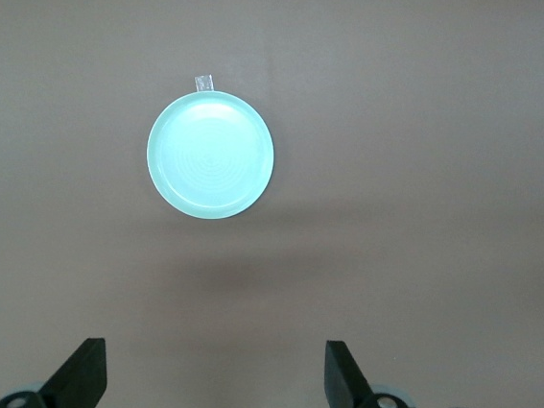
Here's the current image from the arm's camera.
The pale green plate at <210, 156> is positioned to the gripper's left.
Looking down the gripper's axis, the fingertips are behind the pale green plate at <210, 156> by 401 mm.
